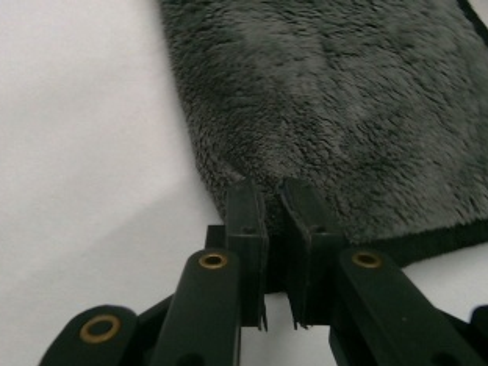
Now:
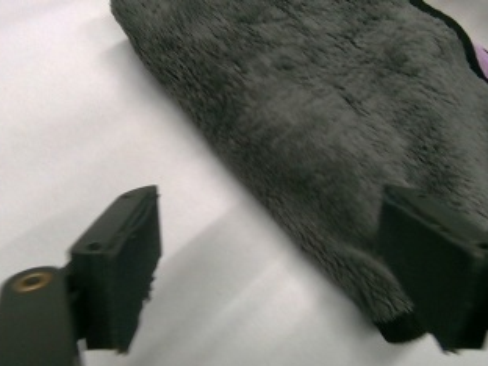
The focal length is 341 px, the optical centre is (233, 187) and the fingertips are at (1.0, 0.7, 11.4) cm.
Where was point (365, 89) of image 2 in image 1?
[353, 46]
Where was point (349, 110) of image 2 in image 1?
[320, 57]
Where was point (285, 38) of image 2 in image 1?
out of view
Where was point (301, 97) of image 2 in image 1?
[274, 26]
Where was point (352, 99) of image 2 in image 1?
[331, 48]
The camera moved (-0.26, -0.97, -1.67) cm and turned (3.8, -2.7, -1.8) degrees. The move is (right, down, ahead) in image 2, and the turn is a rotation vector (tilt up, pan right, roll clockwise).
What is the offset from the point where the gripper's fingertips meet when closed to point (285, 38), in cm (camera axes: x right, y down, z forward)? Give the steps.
Match in image 1: out of view, so can't triangulate
Estimated depth ~ 17.2 cm
Right of the camera = (x - centre x) * depth / focal length = (285 - 233) * 17.2 / 341 = 2.6 cm
Down from the camera = (y - centre y) * depth / focal length = (38 - 187) * 17.2 / 341 = -7.5 cm
Offset = (right, down, depth) - fingertips = (2.6, -7.5, 17.2) - (1.0, 0.7, 11.4) = (1.6, -8.2, 5.8) cm
Would closing now pinch that exact spot? no
